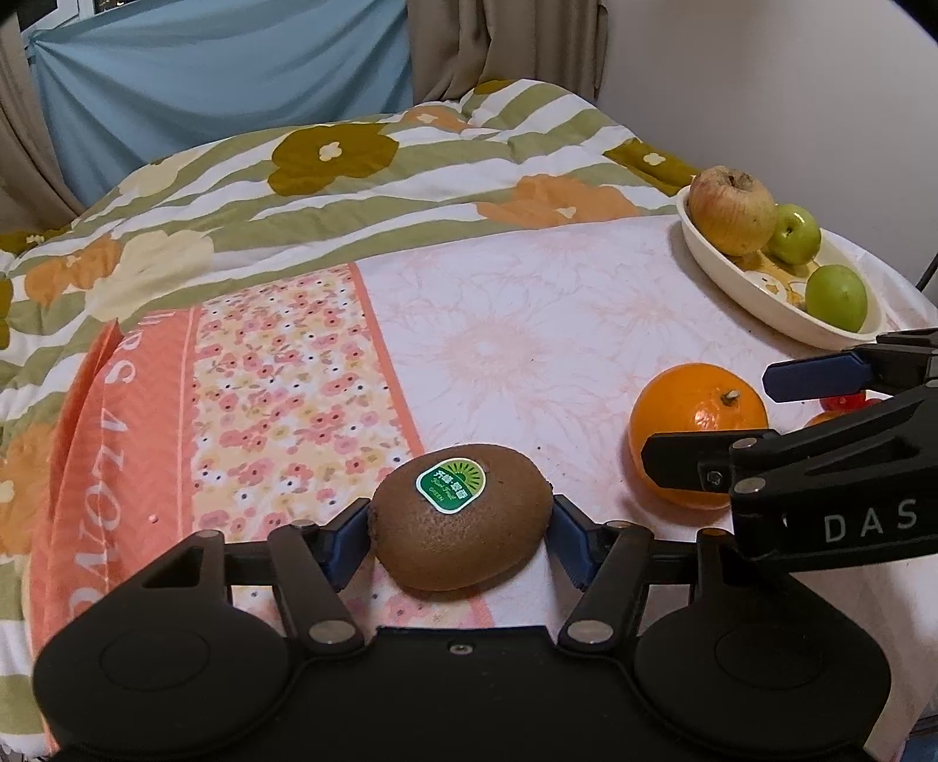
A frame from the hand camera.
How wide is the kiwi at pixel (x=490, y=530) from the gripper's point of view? 6.0 cm
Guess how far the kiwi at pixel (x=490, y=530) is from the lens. 12.5 cm
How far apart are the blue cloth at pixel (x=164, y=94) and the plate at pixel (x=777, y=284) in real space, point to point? 147.6 cm
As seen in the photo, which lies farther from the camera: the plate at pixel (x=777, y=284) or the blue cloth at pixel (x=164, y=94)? the blue cloth
